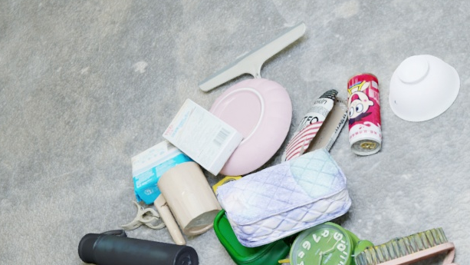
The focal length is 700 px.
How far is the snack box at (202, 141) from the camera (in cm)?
124.6
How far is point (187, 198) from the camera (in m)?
1.208
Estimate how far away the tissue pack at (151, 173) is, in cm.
132.6
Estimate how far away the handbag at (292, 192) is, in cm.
110.5
